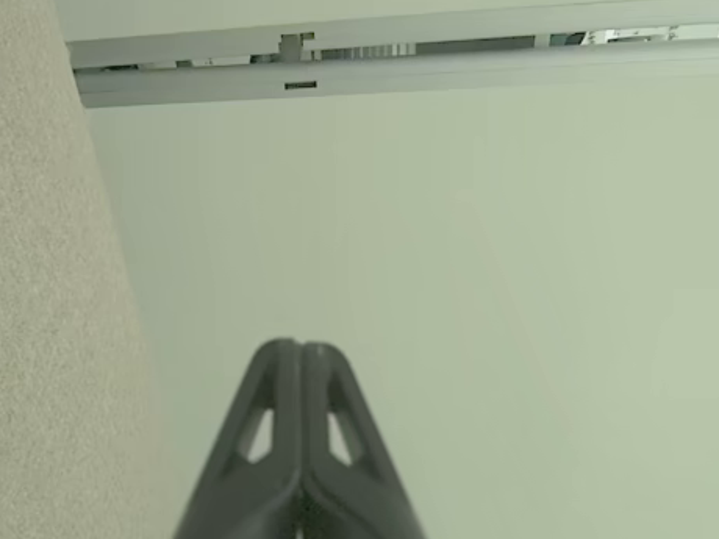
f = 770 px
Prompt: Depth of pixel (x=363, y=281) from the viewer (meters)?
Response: Maybe 1.008 meters.

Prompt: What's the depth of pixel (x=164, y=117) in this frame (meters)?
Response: That's 0.861 meters.

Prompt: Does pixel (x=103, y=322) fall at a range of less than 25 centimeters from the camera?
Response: nope

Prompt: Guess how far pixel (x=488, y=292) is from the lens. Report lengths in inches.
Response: Looks like 40.4 inches.

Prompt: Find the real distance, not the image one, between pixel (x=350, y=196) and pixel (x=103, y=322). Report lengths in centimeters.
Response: Just about 52.8 centimeters.

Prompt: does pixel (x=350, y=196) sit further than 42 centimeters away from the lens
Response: yep

